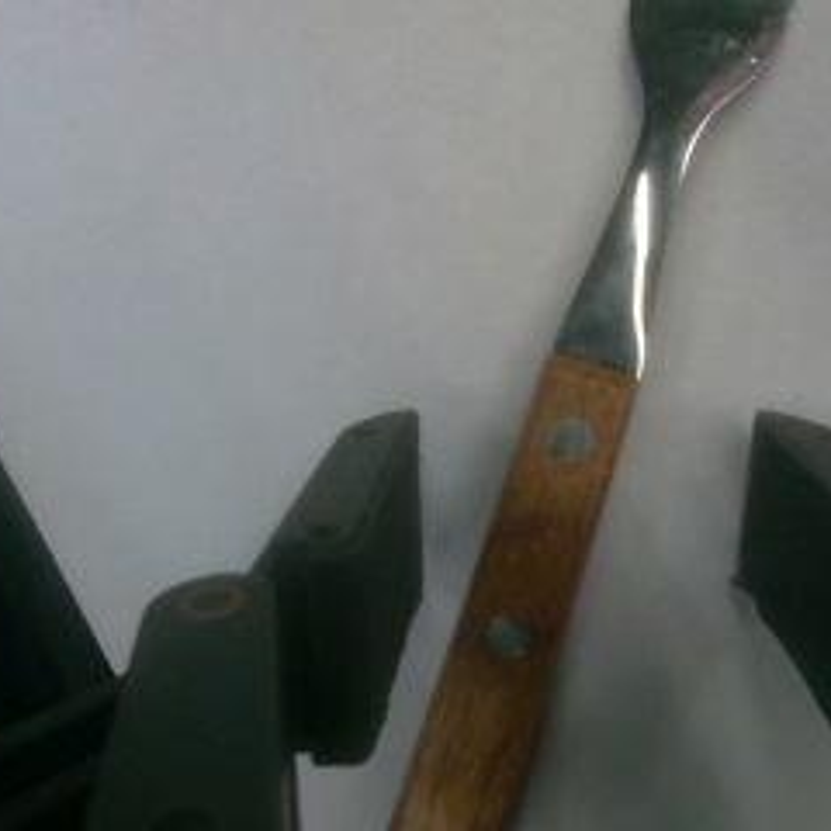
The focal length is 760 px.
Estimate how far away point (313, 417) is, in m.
0.118
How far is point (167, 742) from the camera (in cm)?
4.9
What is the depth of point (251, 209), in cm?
12.2
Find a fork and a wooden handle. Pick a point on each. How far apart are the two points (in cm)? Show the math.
Fork: at (708, 43), depth ~ 11.5 cm
Wooden handle: at (486, 704), depth ~ 10.1 cm
Offset across the image ~ 10.1 cm
Depth offset = 11.5 - 10.1 = 1.4 cm
Straight-line distance = sqrt(offset across the image**2 + depth offset**2) = sqrt(10.1**2 + 1.4**2) = 10.2 cm
